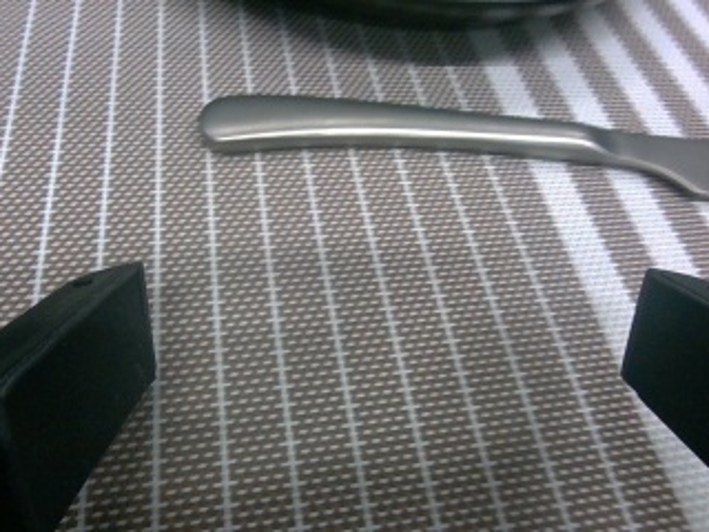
(1) Which is closest to the camera between point x=610, y=395 and point x=238, y=151?
Solution: Point x=610, y=395
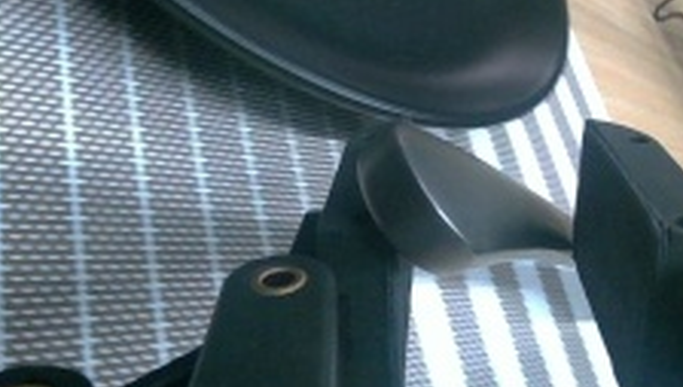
(2) Which is closest to the camera between point x=565, y=181 and point x=660, y=327?
Solution: Point x=660, y=327
